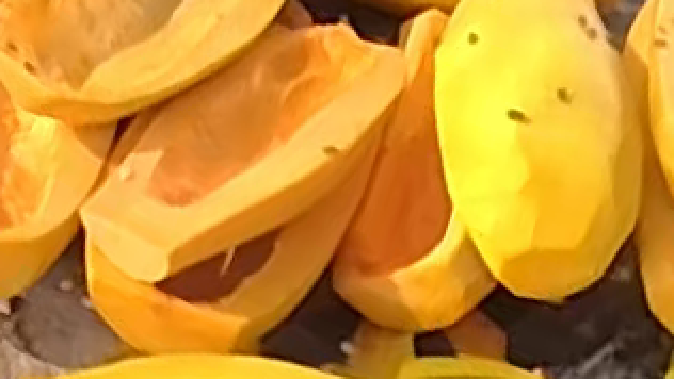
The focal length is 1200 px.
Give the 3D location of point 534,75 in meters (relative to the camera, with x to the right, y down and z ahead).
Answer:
(0.093, -0.054, 0.579)

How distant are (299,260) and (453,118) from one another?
10.1cm

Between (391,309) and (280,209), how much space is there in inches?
3.16

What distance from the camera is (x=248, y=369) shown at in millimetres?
538

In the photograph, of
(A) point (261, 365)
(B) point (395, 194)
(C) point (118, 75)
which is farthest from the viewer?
(B) point (395, 194)

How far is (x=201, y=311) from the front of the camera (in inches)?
21.68

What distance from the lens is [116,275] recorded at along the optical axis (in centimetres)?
54.8

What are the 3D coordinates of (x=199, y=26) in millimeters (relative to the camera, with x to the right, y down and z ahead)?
(-74, -87, 637)

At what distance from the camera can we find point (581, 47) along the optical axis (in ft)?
1.947

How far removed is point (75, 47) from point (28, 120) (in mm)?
79

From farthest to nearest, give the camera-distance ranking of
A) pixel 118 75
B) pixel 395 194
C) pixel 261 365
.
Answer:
pixel 395 194 > pixel 118 75 > pixel 261 365

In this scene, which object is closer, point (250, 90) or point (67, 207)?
point (67, 207)

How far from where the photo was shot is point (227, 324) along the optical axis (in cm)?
55.3

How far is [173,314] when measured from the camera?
0.549m

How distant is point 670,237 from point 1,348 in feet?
1.100

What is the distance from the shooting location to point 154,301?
0.548 meters

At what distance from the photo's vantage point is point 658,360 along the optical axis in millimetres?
639

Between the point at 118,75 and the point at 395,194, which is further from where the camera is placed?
the point at 395,194

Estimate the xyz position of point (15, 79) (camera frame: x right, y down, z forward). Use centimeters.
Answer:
(-15.2, -5.2, 55.7)

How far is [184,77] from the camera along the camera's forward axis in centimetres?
59.8

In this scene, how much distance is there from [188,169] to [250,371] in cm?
10.7

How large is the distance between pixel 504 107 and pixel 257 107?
0.130 meters

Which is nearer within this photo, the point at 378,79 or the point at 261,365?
the point at 261,365
